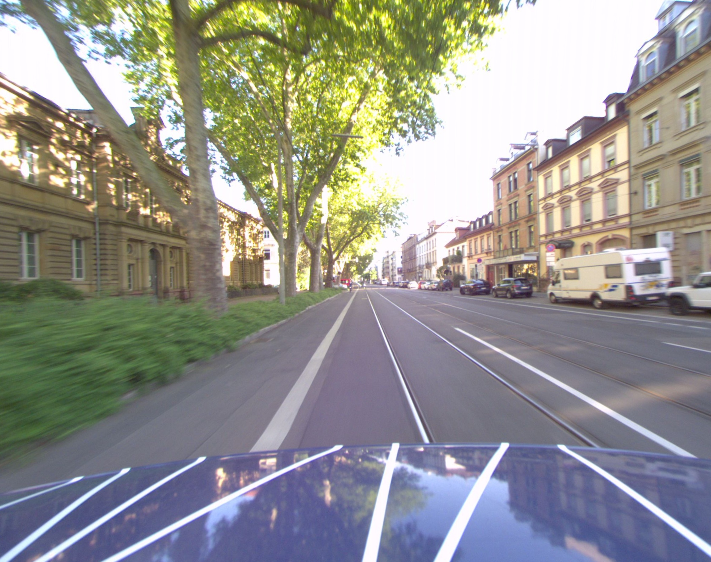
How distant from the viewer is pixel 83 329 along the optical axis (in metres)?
5.69

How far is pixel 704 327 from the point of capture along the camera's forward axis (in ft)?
30.0

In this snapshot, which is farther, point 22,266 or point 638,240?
point 638,240

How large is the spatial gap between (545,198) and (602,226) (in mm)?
7835

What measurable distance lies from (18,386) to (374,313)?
45.4 ft

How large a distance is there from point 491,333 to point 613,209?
19.7m

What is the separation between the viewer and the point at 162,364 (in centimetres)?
547

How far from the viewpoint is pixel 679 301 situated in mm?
11192

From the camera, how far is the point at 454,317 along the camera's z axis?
532 inches

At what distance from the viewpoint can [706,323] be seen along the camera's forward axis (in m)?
9.83

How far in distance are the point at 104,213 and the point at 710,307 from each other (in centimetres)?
2875

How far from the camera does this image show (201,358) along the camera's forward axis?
22.0 feet

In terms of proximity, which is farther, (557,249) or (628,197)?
(557,249)

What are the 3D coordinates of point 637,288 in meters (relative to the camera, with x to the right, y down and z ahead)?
(12.40, 0.35, 12.61)

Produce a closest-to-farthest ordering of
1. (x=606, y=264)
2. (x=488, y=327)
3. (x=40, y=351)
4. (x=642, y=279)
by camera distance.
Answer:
(x=40, y=351), (x=488, y=327), (x=642, y=279), (x=606, y=264)

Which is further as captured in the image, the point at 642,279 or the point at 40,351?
the point at 642,279

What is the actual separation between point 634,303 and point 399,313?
10489 millimetres

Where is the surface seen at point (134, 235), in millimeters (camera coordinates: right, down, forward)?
(-13330, -2821, 21986)

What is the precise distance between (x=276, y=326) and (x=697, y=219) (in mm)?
21760

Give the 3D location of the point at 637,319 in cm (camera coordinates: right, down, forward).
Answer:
(1122, 152, 1136)

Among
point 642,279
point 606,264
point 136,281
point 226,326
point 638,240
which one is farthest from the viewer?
point 136,281

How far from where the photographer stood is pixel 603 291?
14.1 m

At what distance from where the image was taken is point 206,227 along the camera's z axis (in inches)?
357
